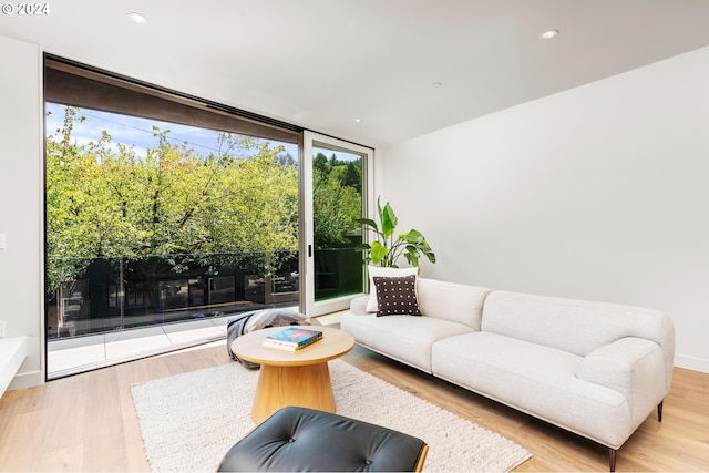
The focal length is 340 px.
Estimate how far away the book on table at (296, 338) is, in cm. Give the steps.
Edges: (265, 338), (322, 338)
True size: about 37.0 cm
Apparent size = 322 - 265 = 57 px
Depth = focal length * true size / apparent size = 340 * 37.0 / 57 = 220.7 cm
